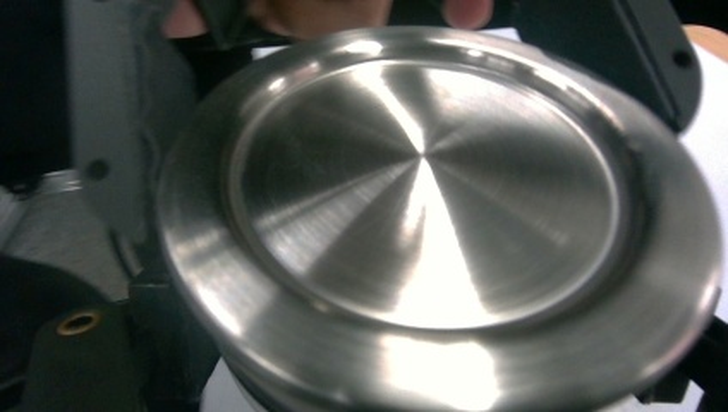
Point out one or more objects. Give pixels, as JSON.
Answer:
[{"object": "lid", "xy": [430, 213]}]

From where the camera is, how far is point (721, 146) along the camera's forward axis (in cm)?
30.4
